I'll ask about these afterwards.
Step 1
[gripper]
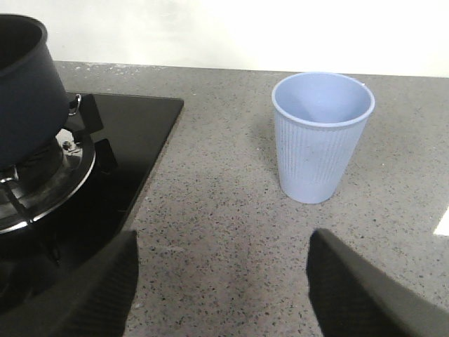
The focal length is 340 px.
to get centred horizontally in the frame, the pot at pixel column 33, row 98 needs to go right.
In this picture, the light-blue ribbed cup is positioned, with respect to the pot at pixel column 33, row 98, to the right.
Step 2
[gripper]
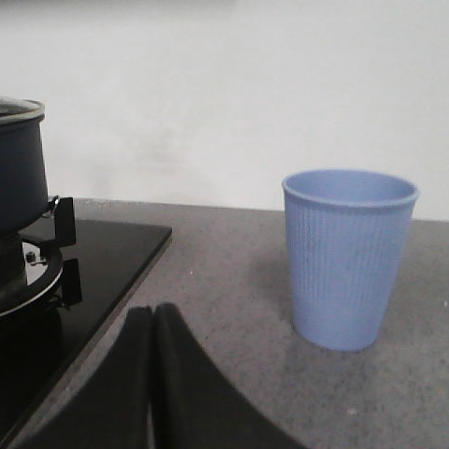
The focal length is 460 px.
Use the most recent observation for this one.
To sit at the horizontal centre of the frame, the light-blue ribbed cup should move left.
